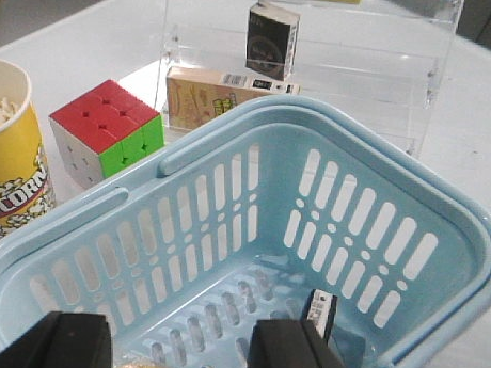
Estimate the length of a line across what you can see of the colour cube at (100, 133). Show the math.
Physical size ≈ 11.4 cm
Edges: (62, 155), (147, 106)
Apparent size = √((147 − 62)² + (155 − 106)²) = 98 px
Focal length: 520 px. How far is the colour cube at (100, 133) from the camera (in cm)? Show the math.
Depth = focal length × physical size / apparent size = 520 × 11.4 / 98 = 60.5 cm
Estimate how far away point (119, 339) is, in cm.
49.2
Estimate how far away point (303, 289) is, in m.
0.525
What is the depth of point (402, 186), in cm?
37.8
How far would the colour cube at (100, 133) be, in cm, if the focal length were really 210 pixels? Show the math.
Depth = focal length × physical size / apparent size = 210 × 11.4 / 98 = 24.4 cm
